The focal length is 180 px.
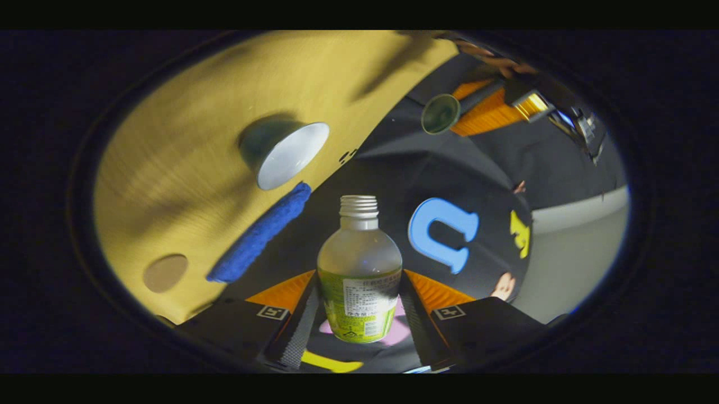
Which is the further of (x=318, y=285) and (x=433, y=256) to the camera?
(x=433, y=256)

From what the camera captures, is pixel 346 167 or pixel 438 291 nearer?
pixel 438 291

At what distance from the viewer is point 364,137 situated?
1.721 feet

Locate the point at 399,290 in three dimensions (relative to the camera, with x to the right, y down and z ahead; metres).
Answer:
(0.030, 0.074, 0.122)

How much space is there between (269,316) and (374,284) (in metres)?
0.06

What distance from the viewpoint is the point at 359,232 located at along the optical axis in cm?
11.1

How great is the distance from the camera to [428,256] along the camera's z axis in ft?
1.67

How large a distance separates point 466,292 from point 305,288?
2.052ft

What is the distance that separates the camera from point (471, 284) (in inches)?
19.25

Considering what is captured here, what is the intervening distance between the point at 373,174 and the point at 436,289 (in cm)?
51.4

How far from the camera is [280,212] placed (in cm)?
34.7

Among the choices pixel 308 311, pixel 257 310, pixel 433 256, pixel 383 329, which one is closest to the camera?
pixel 257 310

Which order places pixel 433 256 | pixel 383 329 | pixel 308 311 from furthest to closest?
pixel 433 256
pixel 383 329
pixel 308 311

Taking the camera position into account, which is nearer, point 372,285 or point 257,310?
point 257,310

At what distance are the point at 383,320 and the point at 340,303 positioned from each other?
0.124 ft

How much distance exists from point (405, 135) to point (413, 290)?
53.8 cm

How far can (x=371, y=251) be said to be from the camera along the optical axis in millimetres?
104

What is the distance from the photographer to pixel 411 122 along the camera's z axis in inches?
19.54

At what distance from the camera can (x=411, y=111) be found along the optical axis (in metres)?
0.49

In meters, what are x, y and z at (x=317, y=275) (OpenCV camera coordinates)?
(-0.033, 0.060, 0.125)

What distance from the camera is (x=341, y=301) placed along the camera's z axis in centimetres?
10.2

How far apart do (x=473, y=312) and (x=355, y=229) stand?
0.294ft

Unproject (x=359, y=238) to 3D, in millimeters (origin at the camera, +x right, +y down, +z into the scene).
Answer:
(-1, 22, 108)
